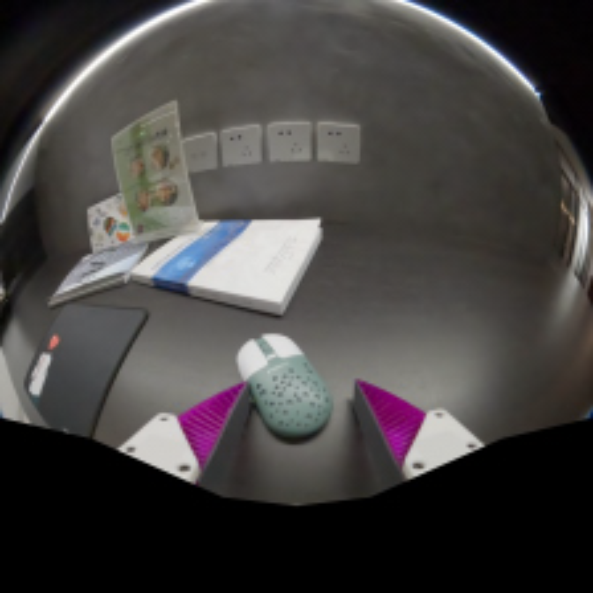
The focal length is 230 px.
In this image, the depth of the point at <382, 281> is roughly 33.1cm.
In this image, the depth of the point at <483, 316> is roughly 26.3cm.
In this image, the depth of the point at <268, 401> is roughly 15.9cm.
In this image, the depth of the point at <131, 329> is roughly 25.1cm.
In this image, the depth of the point at <316, 313> is roughly 28.1cm.
